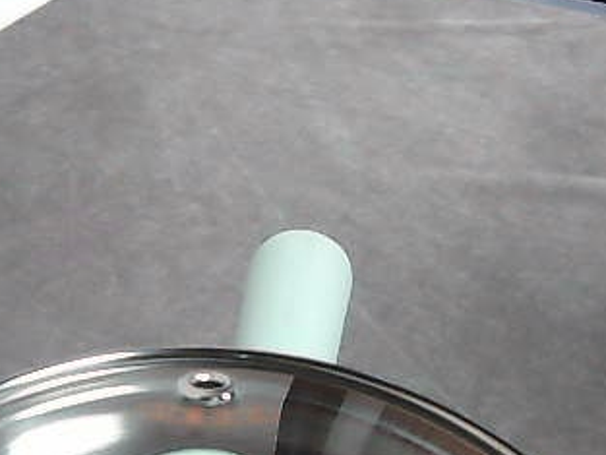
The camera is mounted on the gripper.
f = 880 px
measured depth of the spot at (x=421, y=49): 25.9 inches
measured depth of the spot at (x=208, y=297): 16.8 inches
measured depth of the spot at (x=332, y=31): 26.7 inches
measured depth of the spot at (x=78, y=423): 6.8 inches
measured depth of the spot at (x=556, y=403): 15.2 inches
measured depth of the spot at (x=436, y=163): 21.2 inches
